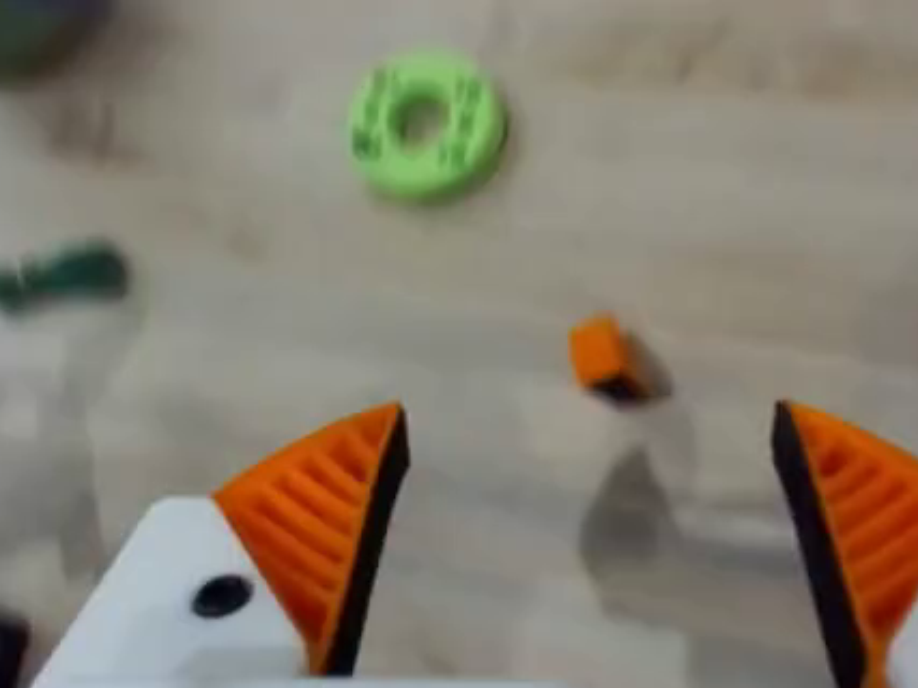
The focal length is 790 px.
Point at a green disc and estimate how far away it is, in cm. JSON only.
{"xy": [426, 119], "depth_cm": 45.5}
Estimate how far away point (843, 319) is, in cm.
39.2
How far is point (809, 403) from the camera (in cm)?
38.9
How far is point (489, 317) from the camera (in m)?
0.43
